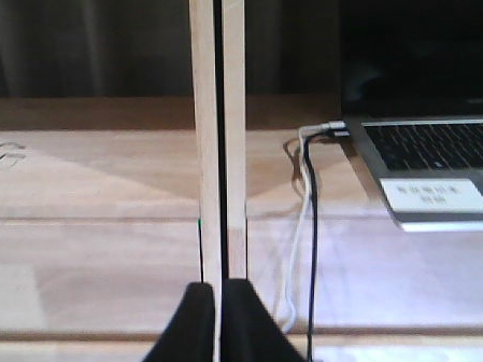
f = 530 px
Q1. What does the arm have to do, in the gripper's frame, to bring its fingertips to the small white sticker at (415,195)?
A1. 17.9cm right, 11.1cm down and 33.2cm forward

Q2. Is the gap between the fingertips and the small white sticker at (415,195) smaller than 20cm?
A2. No

